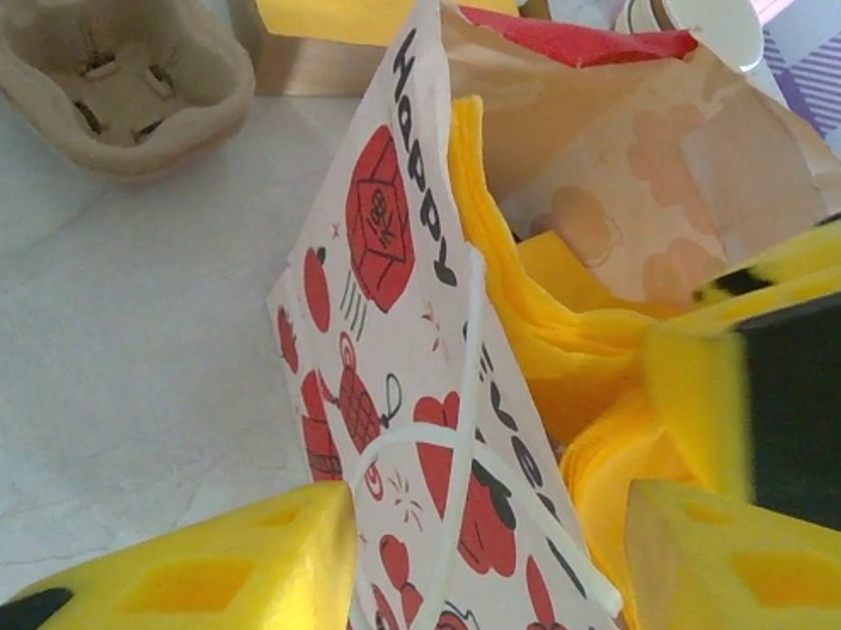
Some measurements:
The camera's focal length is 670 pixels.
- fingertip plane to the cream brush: Cream brush not visible
